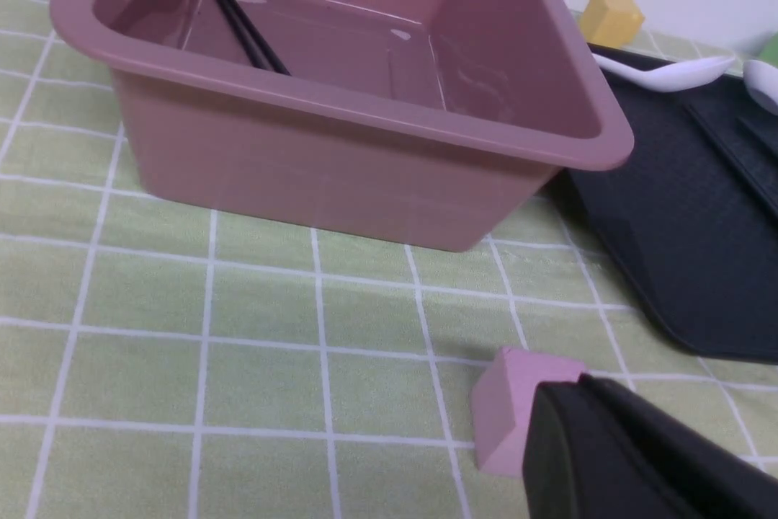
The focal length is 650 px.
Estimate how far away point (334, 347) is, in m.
0.27
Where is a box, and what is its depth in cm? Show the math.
Position in the image: (325, 166)
Opposite edges: (124, 126), (629, 126)
Size in pixels = 629 - 124 = 505 px
Actual size ≈ 20.1 cm
Distance = focal length · actual size / size in pixels = 650 · 20.1 / 505 = 25.9 cm
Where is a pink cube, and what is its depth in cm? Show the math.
Position in the image: (509, 414)
Opposite edges: (477, 463), (544, 353)
Size in pixels = √((544 - 477)² + (463 - 353)²) = 129 px
Actual size ≈ 4.8 cm
Distance = focal length · actual size / size in pixels = 650 · 4.8 / 129 = 24.2 cm
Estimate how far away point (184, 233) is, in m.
0.29
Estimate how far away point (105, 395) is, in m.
0.23
